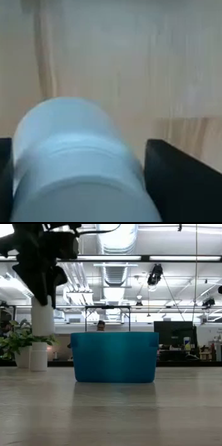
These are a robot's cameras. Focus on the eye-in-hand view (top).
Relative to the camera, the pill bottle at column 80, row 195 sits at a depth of 3.5 in.
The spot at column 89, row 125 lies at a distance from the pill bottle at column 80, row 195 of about 1.4 in.
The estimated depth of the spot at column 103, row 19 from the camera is 9.1 in.
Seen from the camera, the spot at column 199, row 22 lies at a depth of 9.4 in.
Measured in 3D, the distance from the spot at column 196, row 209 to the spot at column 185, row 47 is 6.6 in.
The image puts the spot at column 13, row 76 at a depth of 9.0 in.
